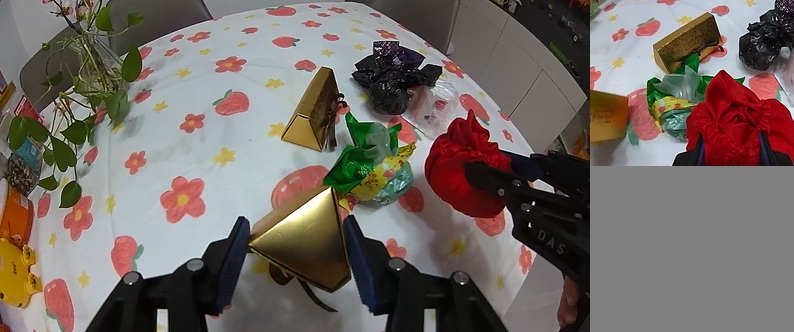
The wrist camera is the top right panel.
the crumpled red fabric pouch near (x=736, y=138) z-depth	10.3cm
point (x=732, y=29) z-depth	31.3cm
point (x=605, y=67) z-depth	30.9cm
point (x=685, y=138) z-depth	19.9cm
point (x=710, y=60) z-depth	28.2cm
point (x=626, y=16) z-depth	38.7cm
